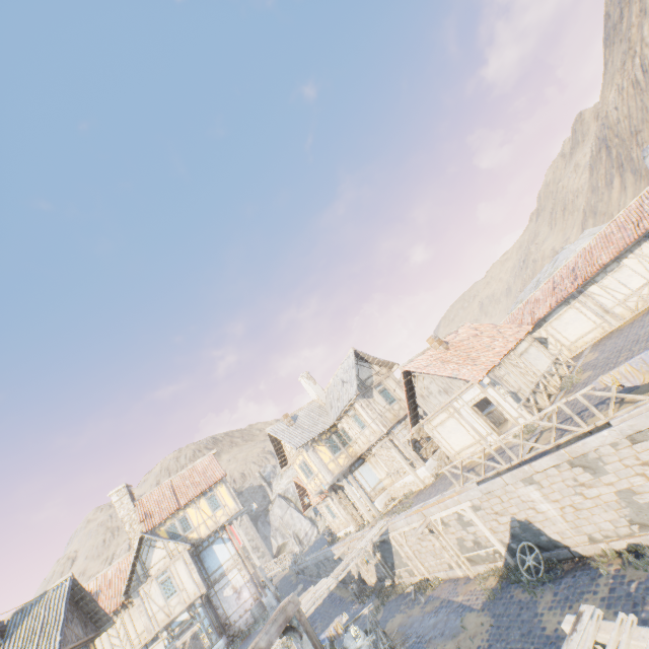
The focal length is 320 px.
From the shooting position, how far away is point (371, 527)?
21.9 metres

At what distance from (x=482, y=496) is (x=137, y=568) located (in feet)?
81.8

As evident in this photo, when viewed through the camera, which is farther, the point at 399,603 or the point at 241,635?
the point at 241,635

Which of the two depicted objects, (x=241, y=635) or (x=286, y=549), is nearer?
(x=241, y=635)

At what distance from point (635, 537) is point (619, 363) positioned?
21.7ft

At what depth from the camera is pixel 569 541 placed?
11391 mm

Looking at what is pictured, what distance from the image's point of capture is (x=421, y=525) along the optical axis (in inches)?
620

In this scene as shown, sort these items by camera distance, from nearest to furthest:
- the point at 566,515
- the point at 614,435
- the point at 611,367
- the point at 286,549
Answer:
the point at 614,435 < the point at 566,515 < the point at 611,367 < the point at 286,549

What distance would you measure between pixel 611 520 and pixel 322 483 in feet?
56.0

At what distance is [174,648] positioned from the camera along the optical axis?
1614 centimetres

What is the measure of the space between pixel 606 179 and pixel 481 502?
70464mm

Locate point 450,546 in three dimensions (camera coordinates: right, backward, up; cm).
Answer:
(608, -1563, -1067)

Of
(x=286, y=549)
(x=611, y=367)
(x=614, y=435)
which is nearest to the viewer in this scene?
(x=614, y=435)

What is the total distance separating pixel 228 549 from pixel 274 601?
5062 mm

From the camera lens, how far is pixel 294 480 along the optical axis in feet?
95.4

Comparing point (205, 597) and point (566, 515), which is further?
point (205, 597)

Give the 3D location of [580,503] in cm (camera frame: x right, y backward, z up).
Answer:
(844, -1070, -590)

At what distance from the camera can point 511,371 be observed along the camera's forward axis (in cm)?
1619

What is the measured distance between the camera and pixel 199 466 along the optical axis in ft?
97.2

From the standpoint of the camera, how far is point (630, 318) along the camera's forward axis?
1812 centimetres

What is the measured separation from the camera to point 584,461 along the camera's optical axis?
10.2 metres

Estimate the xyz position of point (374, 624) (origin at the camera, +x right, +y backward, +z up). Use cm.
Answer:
(237, -1534, -1417)

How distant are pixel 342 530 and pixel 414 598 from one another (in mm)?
11681
